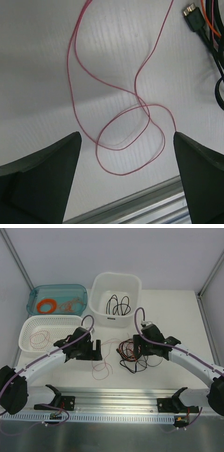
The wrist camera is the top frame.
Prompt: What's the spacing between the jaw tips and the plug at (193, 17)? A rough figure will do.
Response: roughly 14 cm

